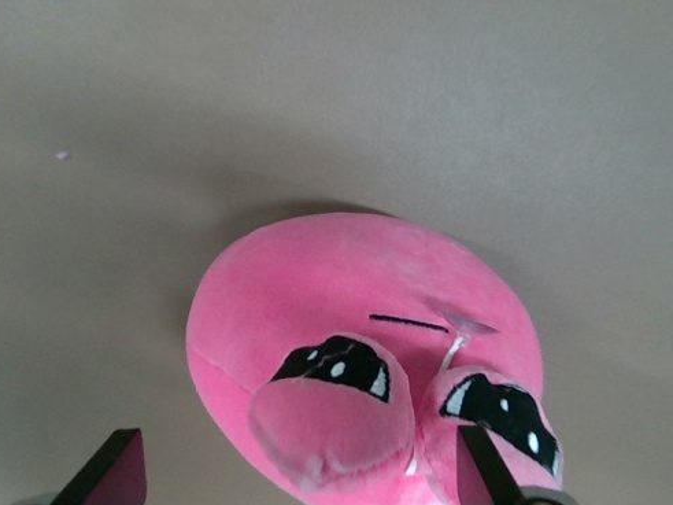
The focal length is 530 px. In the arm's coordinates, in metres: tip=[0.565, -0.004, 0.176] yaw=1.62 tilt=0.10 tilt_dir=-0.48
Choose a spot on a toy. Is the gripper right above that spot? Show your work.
Toy: at (352, 336)
Spot straight below the gripper: (301, 437)
Gap right in the image: about 0.016 m
Gap up in the image: about 0.018 m
Image right, in the arm's axes = (cos(yaw), sin(yaw)) = (cos(1.62), sin(1.62)) = (-0.049, 0.999)
Image up, in the arm's axes = (-sin(yaw), cos(yaw)) = (-0.999, -0.049)
Move = gap right * image right + gap up * image up = 0.016 * (-0.049, 0.999) + 0.018 * (-0.999, -0.049) = (-0.019, 0.015) m
Goal = tip + move = (0.565, -0.004) + (-0.019, 0.015) = (0.546, 0.011) m
Distance to move = sqrt((-0.019)^2 + 0.015^2) = 0.024 m
Lined up (within 0.02 m)? 0.024 >= 0.02, so no
